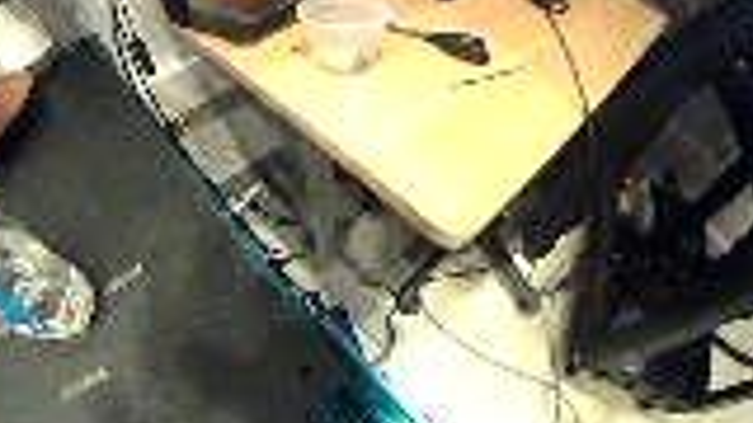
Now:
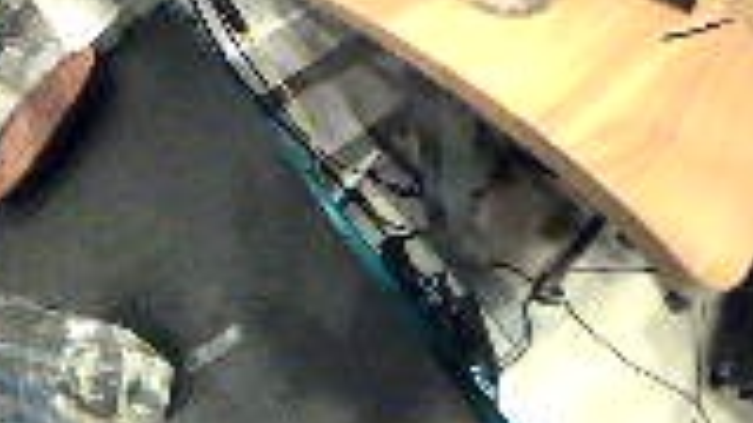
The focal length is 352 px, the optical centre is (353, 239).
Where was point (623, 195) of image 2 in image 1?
[391, 182]
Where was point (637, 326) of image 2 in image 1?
[492, 329]
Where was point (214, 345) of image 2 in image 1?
[125, 277]
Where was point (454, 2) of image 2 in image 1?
[304, 62]
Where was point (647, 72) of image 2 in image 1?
[436, 108]
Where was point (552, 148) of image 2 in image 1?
[350, 158]
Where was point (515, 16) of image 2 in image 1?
[345, 74]
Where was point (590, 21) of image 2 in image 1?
[401, 75]
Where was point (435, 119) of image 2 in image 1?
[298, 151]
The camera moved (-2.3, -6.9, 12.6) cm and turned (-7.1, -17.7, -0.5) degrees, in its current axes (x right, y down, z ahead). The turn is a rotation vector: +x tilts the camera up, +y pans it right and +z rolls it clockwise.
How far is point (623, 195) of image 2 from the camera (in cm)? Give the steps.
In image 1: (391, 182)
Lens distortion: too large to triangulate
Depth ≈ 17.7 cm
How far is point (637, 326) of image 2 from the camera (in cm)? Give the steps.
In image 1: (492, 329)
Lens distortion: too large to triangulate
Depth ≈ 78.5 cm
